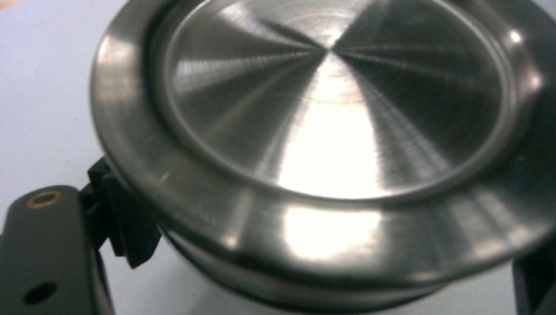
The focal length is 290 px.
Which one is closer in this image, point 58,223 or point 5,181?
point 58,223

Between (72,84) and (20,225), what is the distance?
0.466 ft

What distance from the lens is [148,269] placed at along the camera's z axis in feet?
0.411

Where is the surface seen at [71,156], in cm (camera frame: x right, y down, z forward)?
(-11.0, -0.1, 15.0)

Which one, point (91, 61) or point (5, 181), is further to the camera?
point (91, 61)

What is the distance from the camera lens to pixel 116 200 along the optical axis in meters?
0.079

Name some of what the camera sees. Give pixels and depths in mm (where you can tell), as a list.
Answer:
- counter (41, 99): 168 mm
- container (328, 131)

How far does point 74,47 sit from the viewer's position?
19.0cm

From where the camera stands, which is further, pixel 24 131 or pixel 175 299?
pixel 24 131

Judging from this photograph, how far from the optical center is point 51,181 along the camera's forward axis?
143mm

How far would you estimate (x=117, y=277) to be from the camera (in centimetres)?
12.3

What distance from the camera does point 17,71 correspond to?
17.8 centimetres

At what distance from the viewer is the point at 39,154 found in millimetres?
150

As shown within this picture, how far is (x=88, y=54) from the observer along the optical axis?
18.7 centimetres

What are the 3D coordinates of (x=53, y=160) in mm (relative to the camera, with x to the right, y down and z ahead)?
(-119, 2, 149)

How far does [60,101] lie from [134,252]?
134 mm

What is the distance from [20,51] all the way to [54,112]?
63 mm

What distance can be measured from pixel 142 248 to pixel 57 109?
13.0cm
